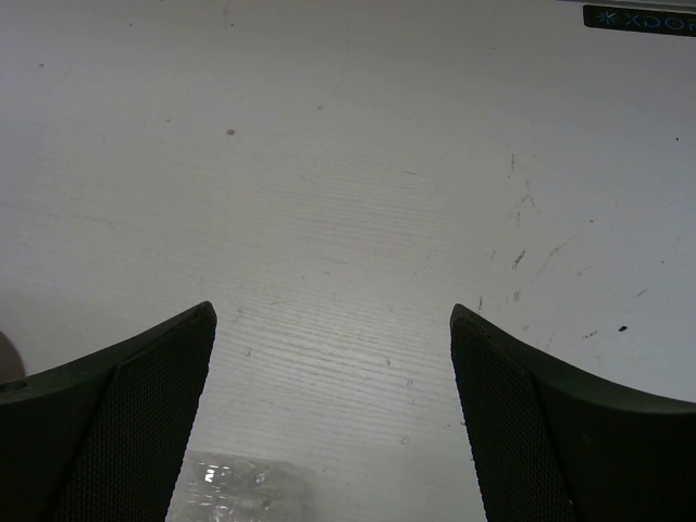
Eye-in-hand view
Operator: What is the depth value of the black label at (636, 20)?
(a) 0.903 m
(b) 0.384 m
(c) 0.589 m
Robot: b
Operator: So which is further, the point at (62, 246) or the point at (273, 77)?
(a) the point at (273, 77)
(b) the point at (62, 246)
Robot: a
Operator: Of the two, the point at (670, 335) and the point at (153, 377), which one is farther back?
(a) the point at (670, 335)
(b) the point at (153, 377)
Robot: a
